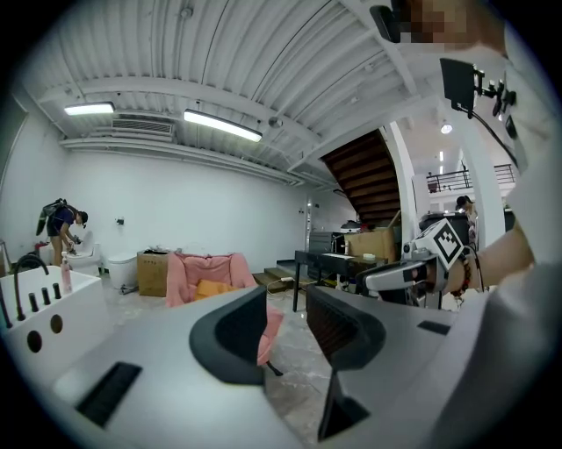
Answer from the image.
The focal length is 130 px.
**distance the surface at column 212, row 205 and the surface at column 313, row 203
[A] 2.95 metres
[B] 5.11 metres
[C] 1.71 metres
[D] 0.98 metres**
A

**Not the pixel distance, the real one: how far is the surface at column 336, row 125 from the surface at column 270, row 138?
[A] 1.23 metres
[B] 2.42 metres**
A

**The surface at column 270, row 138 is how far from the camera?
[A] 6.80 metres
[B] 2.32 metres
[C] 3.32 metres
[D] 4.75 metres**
B

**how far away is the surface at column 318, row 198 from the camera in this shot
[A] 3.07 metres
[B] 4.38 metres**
B

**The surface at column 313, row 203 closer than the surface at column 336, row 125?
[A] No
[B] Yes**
A

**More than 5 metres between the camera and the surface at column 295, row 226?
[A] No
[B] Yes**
A

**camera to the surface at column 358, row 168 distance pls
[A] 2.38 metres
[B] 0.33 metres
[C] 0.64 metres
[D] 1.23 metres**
A

